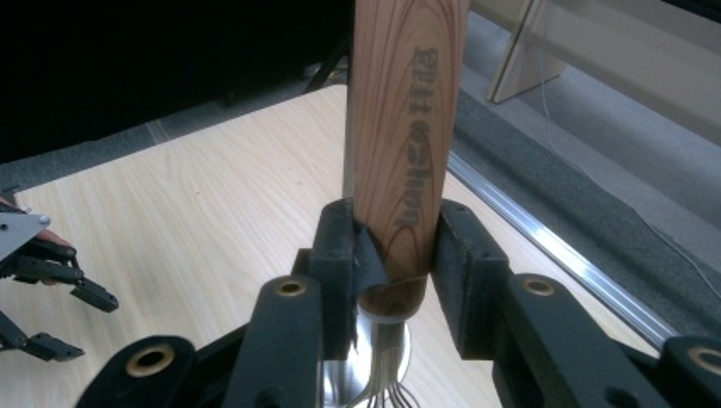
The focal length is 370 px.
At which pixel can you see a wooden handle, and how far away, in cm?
[408,109], 7.9 cm

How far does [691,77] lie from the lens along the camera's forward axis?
1128 mm

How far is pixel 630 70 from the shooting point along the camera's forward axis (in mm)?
1247

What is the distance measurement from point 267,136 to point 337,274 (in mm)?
552

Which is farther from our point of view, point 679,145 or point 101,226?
point 679,145

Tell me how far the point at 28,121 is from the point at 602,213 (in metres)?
1.883

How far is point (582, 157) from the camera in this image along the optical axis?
59.74 inches

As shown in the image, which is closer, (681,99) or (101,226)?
(101,226)

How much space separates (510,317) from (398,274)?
0.032 metres

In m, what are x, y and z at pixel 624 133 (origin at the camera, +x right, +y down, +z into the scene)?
(1.180, -0.313, 1.634)

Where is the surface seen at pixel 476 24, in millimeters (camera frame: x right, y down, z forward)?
(697, -1068, 2192)

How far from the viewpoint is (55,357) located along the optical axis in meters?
0.314

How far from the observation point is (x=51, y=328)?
386 millimetres

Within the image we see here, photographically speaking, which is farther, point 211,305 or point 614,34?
point 614,34

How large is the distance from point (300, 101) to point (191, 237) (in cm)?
31.4

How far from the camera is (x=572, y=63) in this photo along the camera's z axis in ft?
4.549

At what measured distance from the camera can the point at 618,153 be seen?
5.064 ft

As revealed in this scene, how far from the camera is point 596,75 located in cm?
134.6
